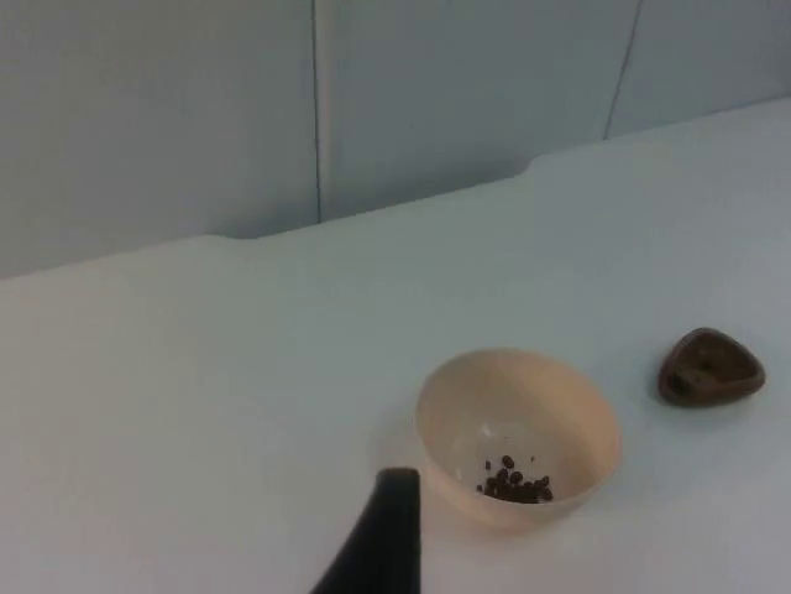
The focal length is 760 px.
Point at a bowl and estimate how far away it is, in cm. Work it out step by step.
Position in the image: (517, 422)
Edges: (444, 363), (577, 505)
Span in the image = √((577 - 444)² + (505 - 363)²) = 195 px
Real span ≈ 14.4 cm
Depth = focal length · real span / span in the image = 760 · 14.4 / 195 = 56.1 cm
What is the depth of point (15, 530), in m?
0.530
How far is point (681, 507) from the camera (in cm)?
57.3
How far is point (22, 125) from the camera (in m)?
0.643
